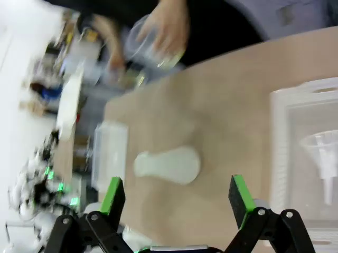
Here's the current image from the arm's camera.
**The spot at [268, 22] — depth?**
123.3 centimeters

**Please tell me whether the flask at [169, 165] or the funnel at [322, 153] is farther from the camera.**
the flask

**Estimate the distance from the camera to the spot at [266, 86].**
40.3 centimeters

